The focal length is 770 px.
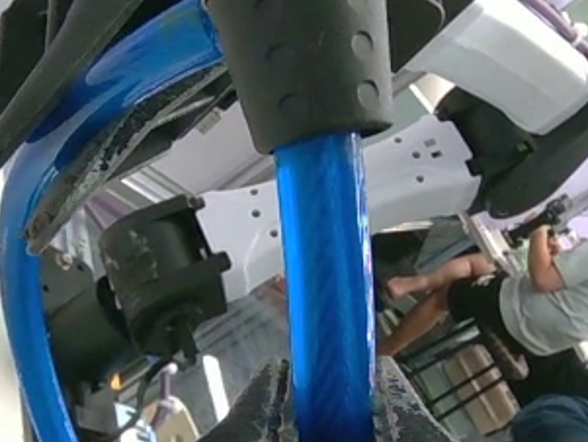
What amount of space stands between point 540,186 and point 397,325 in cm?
300.8

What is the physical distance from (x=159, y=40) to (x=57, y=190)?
0.05m

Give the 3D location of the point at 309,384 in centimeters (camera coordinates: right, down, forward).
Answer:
(0.2, 2.3, 10.5)

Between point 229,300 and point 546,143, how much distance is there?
9.25 inches

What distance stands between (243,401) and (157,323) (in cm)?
39.5

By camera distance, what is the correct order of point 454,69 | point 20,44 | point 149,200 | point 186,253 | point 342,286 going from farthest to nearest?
point 149,200 > point 186,253 > point 454,69 > point 20,44 > point 342,286

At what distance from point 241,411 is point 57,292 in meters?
0.51

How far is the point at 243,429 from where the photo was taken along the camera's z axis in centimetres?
10.1

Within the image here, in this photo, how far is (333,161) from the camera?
10.2 centimetres

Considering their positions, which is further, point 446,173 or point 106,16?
point 446,173

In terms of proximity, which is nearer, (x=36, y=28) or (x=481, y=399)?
(x=36, y=28)

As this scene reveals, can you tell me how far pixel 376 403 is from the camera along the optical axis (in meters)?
0.11

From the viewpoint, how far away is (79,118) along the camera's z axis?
6.74 inches

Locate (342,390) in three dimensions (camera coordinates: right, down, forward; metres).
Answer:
(0.007, 0.023, 0.104)

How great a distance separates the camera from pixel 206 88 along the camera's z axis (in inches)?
8.64

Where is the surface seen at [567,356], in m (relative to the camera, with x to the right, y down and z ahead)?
(1.103, 0.547, 3.000)

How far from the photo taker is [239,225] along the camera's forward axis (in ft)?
1.68

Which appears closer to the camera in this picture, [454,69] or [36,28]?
[36,28]

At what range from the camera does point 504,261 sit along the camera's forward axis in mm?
2937

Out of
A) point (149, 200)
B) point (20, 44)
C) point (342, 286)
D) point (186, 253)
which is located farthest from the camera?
point (149, 200)

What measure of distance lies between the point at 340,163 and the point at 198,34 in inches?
1.95

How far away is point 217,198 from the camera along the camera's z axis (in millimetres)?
522

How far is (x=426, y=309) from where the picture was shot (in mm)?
3344
